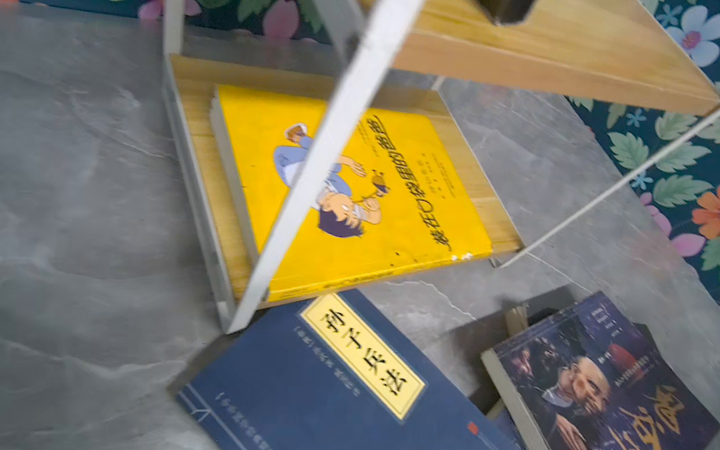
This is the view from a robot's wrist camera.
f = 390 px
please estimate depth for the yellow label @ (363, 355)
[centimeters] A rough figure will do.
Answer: 26 cm
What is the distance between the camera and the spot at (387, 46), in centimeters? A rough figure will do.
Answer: 10 cm
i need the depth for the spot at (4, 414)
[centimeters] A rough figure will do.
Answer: 18 cm
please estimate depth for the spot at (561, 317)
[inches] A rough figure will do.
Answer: 15 in
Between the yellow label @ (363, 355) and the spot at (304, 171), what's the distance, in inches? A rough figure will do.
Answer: 6 in
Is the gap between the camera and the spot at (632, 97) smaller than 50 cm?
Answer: Yes
